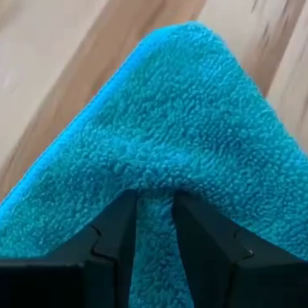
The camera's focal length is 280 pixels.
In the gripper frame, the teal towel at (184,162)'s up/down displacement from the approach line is 1.7 centimetres up.
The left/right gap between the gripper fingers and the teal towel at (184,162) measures 0.9 centimetres right.
